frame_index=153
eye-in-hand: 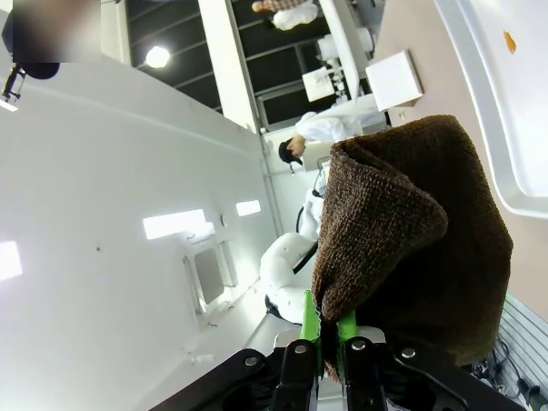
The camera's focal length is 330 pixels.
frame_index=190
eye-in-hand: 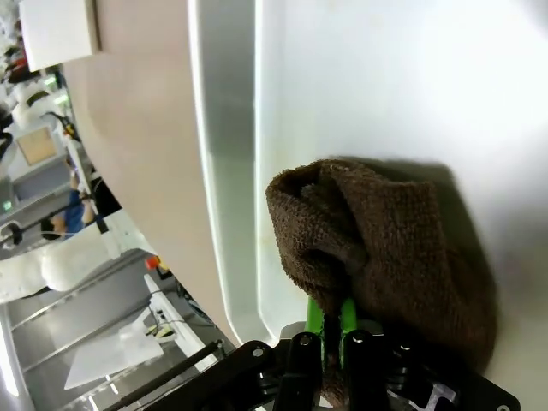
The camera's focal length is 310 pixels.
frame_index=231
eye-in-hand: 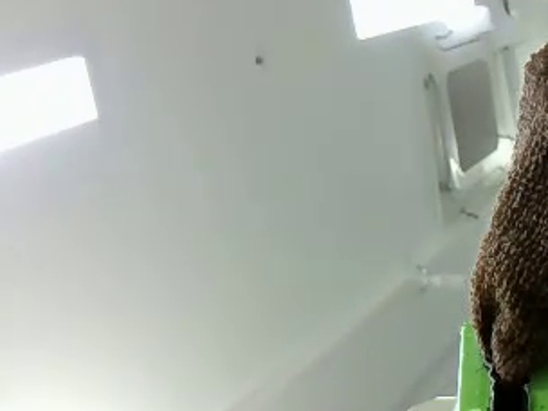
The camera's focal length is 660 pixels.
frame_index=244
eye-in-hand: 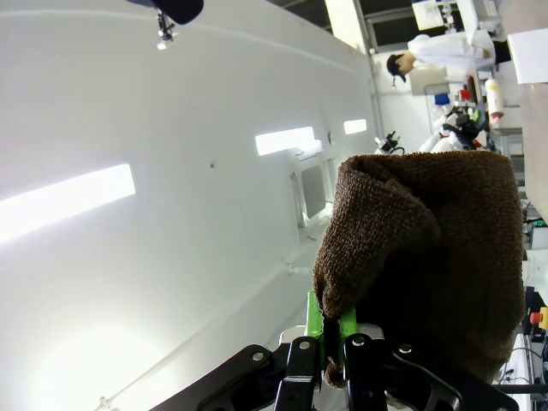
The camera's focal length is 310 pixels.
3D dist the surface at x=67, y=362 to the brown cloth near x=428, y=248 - 174cm.
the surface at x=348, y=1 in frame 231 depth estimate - 241cm.
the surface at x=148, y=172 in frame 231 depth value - 184cm.
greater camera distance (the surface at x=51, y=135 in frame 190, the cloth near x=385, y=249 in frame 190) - The surface at x=51, y=135 in frame 190.
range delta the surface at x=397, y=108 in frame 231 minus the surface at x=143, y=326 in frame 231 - 83cm.
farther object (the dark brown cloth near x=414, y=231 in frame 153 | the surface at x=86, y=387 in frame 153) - The surface at x=86, y=387 in frame 153.
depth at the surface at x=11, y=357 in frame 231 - 155cm.
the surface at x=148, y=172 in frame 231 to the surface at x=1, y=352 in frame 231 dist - 64cm.
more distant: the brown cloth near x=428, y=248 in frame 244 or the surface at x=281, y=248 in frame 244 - The surface at x=281, y=248 in frame 244.
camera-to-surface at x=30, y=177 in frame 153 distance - 149cm.
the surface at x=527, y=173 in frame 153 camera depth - 29cm.
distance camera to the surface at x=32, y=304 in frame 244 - 113cm.
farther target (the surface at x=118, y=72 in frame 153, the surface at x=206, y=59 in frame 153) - The surface at x=206, y=59 in frame 153.
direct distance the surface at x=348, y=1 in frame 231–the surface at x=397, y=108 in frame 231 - 51cm.
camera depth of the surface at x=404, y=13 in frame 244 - 458cm.
